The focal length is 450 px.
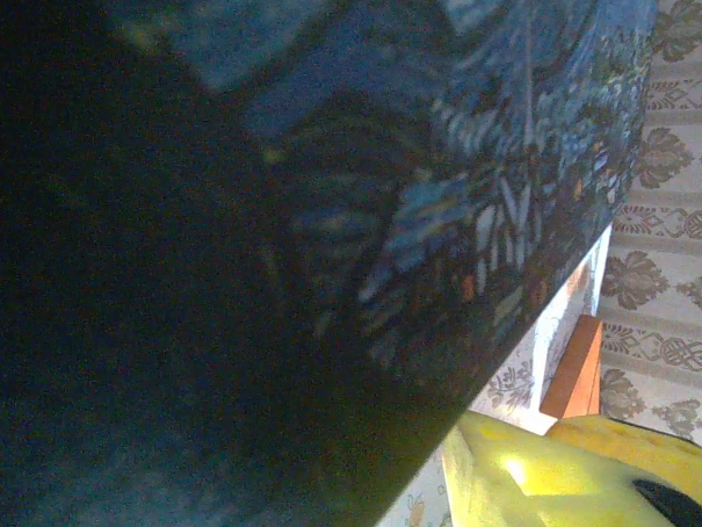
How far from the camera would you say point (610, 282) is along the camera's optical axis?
535mm

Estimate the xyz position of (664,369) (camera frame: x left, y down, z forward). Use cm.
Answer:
(-35.2, 11.9, 50.0)

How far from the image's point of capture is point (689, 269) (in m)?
0.487

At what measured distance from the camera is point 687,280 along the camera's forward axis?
0.489 metres

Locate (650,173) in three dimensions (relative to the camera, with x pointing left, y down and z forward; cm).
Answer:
(-34.4, -10.3, 51.2)

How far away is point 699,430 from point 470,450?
1.842 ft

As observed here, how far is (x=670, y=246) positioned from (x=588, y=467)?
1.780 ft

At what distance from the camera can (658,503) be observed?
56mm

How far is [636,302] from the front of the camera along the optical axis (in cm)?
51.8

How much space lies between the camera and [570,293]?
38.8cm

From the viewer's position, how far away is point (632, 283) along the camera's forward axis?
1.707 ft

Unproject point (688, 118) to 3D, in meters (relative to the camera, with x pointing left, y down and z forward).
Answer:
(-0.372, -0.159, 0.490)

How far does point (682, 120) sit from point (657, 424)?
13.41 inches

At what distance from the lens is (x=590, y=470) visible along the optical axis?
6.4 centimetres

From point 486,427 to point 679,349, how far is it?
0.539 m

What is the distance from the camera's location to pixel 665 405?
0.498 m

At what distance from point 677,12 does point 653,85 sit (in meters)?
0.079
